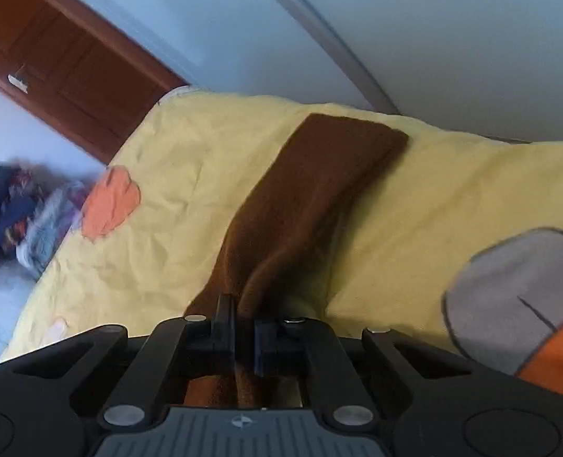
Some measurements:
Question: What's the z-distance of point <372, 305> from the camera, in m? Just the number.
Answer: 0.113

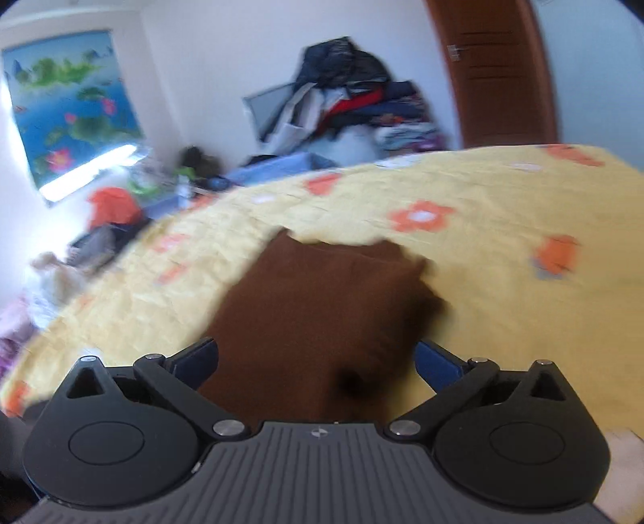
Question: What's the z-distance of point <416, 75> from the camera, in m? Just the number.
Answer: 1.769

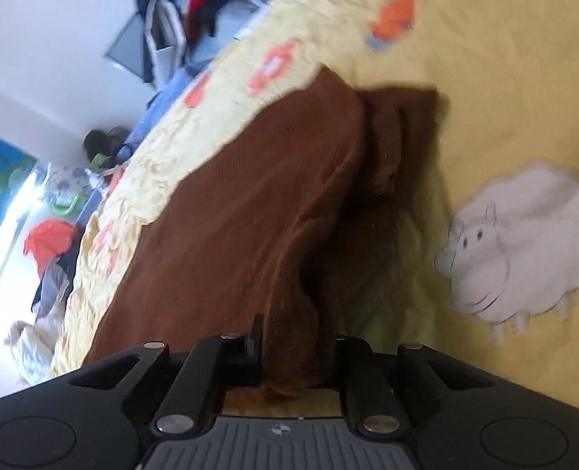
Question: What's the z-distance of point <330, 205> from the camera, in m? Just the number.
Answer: 0.130

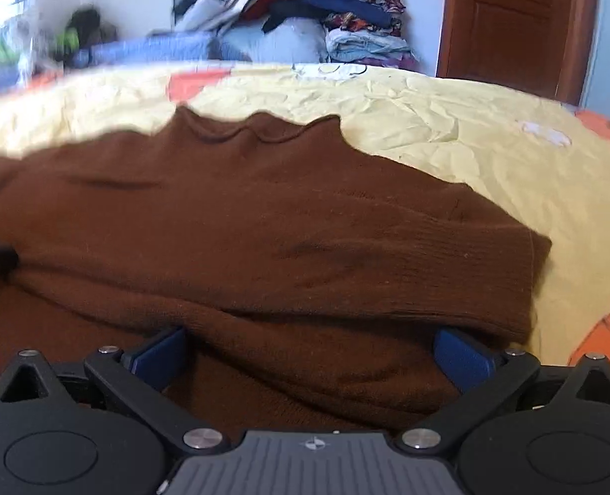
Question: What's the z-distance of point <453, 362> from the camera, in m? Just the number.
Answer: 0.111

